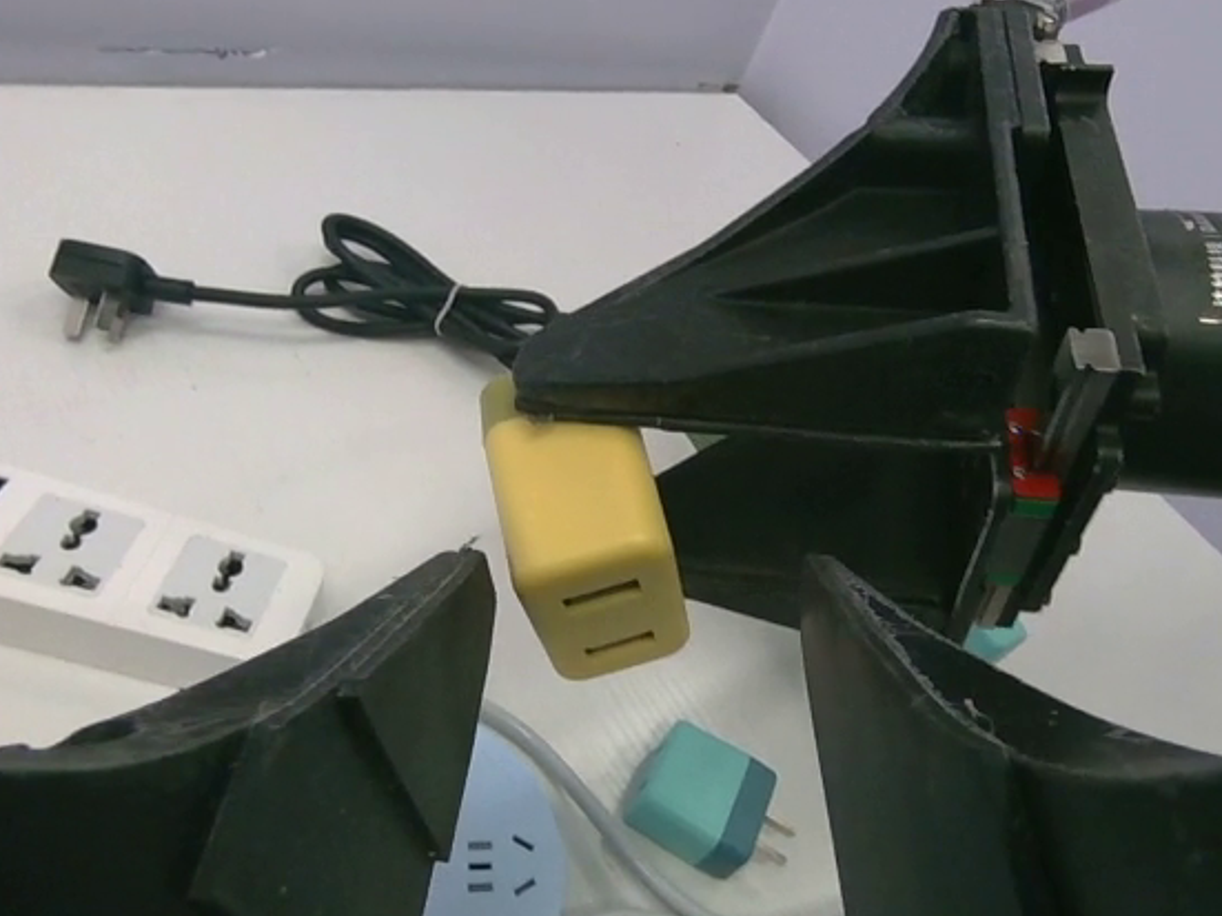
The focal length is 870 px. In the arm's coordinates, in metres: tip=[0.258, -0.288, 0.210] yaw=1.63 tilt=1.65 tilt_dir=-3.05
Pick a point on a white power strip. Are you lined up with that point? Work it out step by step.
White power strip: pixel (74, 573)
Where the gripper would land if it went straight down: (641, 564)
Offset right in the picture ≈ -0.139 m
Offset up in the picture ≈ 0.077 m
Picture right, in the arm's axes = (cos(yaw), sin(yaw)) = (cos(1.63), sin(1.63)) = (-0.059, 0.998)
Picture up, in the arm's axes = (-sin(yaw), cos(yaw)) = (-0.998, -0.059)
Move = offset right × picture right + offset up × picture up = -0.139 × (-0.059, 0.998) + 0.077 × (-0.998, -0.059) = (-0.069, -0.143) m
Target = tip + move = (0.258, -0.288) + (-0.069, -0.143) = (0.189, -0.431) m
Length of the move = √((-0.069)² + (-0.143)²) = 0.159 m
Lined up (within 0.02 m)? 0.159 ≥ 0.02, so no
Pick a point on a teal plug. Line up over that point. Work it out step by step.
Teal plug: pixel (699, 795)
Where the gripper would land if it went straight down: (641, 564)
Offset right in the picture ≈ 0.086 m
Offset up in the picture ≈ 0.043 m, ignoring height (the point only appears below the landing spot because of the viewpoint)
Picture right, in the arm's axes = (cos(yaw), sin(yaw)) = (cos(1.63), sin(1.63)) = (-0.059, 0.998)
Picture up, in the arm's axes = (-sin(yaw), cos(yaw)) = (-0.998, -0.059)
Move = offset right × picture right + offset up × picture up = 0.086 × (-0.059, 0.998) + 0.043 × (-0.998, -0.059) = (-0.048, 0.083) m
Target = tip + move = (0.258, -0.288) + (-0.048, 0.083) = (0.210, -0.205) m
Length of the move = √((-0.048)² + 0.083²) = 0.096 m
Lined up before moving (within 0.02 m)? 0.096 ≥ 0.02, so no
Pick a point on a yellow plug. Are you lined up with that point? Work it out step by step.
Yellow plug: pixel (573, 484)
Where the gripper would land if it went straight down: (641, 564)
Offset right in the picture ≈ -0.017 m
Offset up in the picture ≈ 0.000 m
Picture right, in the arm's axes = (cos(yaw), sin(yaw)) = (cos(1.63), sin(1.63)) = (-0.059, 0.998)
Picture up, in the arm's axes = (-sin(yaw), cos(yaw)) = (-0.998, -0.059)
Move = offset right × picture right + offset up × picture up = -0.017 × (-0.059, 0.998) + 0.000 × (-0.998, -0.059) = (0.001, -0.017) m
Target = tip + move = (0.258, -0.288) + (0.001, -0.017) = (0.259, -0.305) m
Length of the move = √(0.001² + (-0.017)²) = 0.017 m
Lined up (within 0.02 m)? 0.017 < 0.02, so yes
